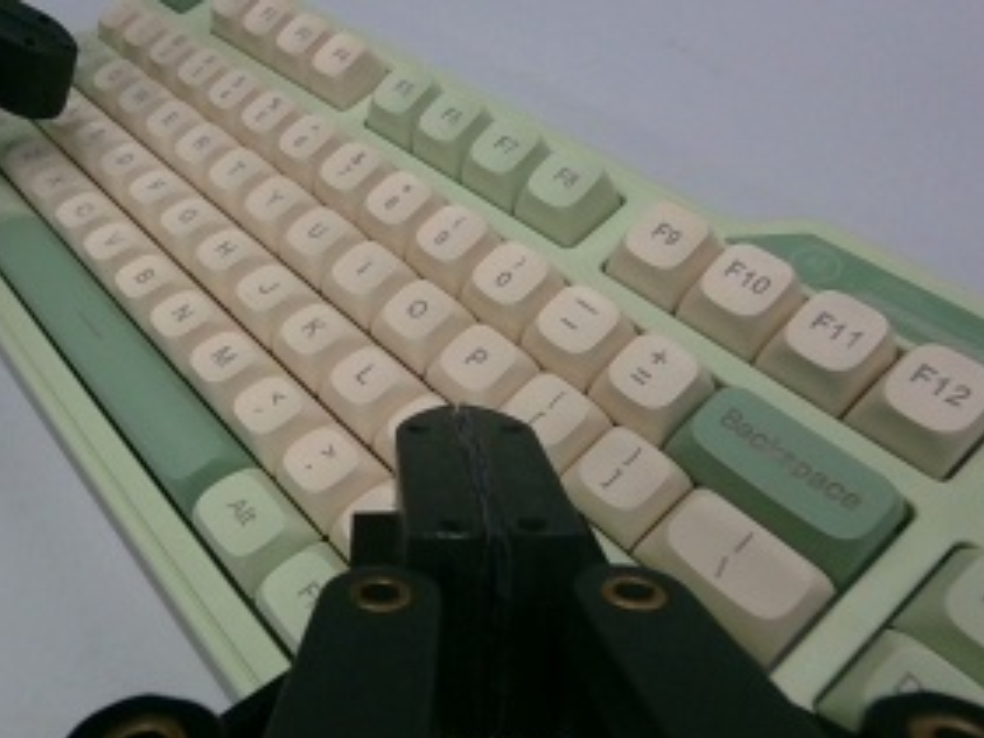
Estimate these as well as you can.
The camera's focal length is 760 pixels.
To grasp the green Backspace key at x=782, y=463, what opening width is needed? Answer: roughly 2 cm
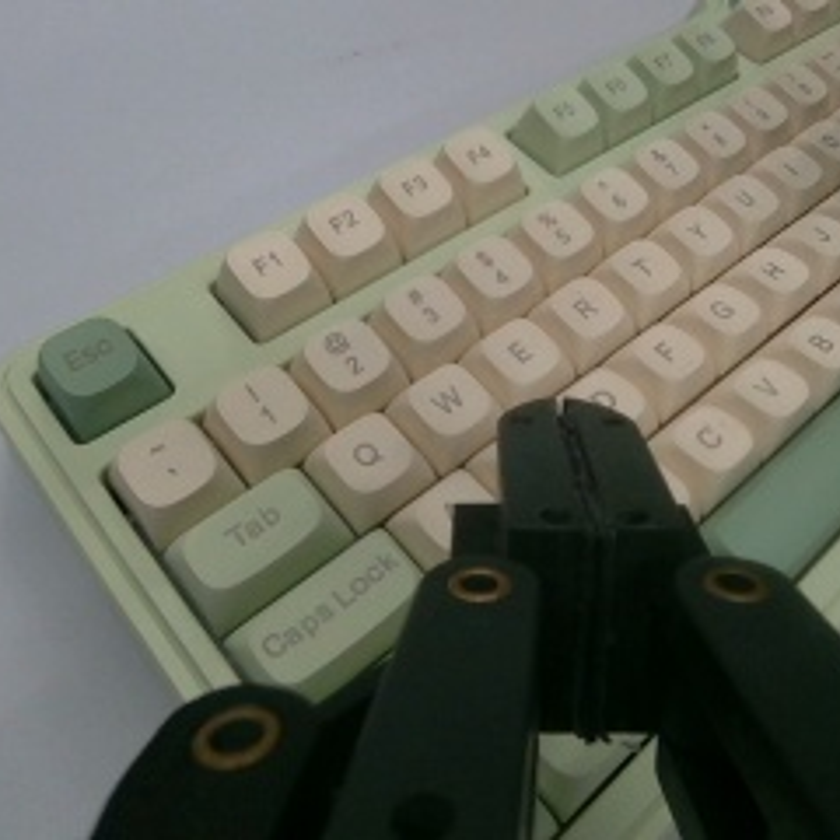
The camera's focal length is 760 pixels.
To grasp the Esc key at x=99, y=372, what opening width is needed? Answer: roughly 2 cm
